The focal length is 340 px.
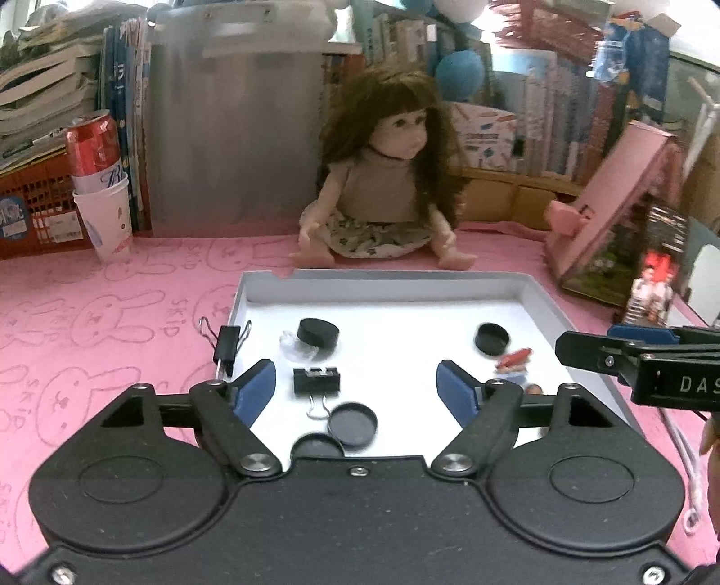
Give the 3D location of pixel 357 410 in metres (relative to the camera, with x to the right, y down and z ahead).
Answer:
(-0.001, 0.088, 0.221)

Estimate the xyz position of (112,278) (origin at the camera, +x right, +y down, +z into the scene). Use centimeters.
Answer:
(-28.6, -0.5, 31.3)

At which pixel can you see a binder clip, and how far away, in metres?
(316, 381), 0.227 metres

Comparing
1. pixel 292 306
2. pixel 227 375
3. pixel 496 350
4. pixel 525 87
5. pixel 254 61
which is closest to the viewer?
pixel 227 375

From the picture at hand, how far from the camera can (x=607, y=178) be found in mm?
345

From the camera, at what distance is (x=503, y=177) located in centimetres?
48.0

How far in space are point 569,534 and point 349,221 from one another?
391 mm

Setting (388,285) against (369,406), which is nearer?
(369,406)

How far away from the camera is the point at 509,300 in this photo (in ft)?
1.160

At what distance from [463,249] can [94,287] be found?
1.556ft

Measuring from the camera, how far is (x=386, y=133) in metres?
0.329

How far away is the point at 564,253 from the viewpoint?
38.7 centimetres

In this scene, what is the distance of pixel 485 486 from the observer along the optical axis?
0.172ft

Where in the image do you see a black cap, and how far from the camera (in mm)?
(317, 334), 258 mm

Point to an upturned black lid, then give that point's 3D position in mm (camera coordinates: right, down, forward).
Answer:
[493, 339], at (124, 51, 291)

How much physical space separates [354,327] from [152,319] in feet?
0.633

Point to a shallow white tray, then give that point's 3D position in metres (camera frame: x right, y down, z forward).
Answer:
(405, 280), at (0.045, -0.003, 0.325)

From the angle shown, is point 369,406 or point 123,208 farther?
point 123,208

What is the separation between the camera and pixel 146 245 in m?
0.374

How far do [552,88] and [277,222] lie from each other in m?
0.500

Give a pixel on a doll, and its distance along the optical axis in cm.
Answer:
(387,189), 37.7 cm

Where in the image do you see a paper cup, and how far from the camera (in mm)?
(101, 198), 292 mm

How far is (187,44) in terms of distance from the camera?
0.301 metres
